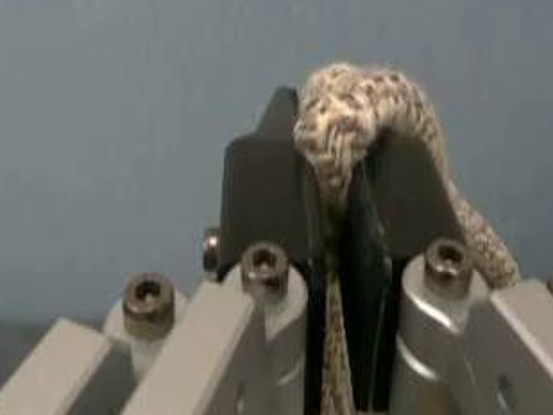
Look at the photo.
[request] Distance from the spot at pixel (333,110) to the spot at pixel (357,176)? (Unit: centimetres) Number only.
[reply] 1.1
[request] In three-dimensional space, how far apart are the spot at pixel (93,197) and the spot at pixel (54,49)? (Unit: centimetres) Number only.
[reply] 12.2
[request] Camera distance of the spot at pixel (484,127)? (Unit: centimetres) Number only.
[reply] 61.9
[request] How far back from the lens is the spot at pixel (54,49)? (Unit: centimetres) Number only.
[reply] 51.9
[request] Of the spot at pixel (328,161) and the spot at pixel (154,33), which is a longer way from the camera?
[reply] spot at pixel (154,33)
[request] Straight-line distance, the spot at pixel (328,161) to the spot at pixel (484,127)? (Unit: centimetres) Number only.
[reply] 54.7
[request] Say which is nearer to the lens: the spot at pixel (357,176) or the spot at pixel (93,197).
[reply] spot at pixel (357,176)
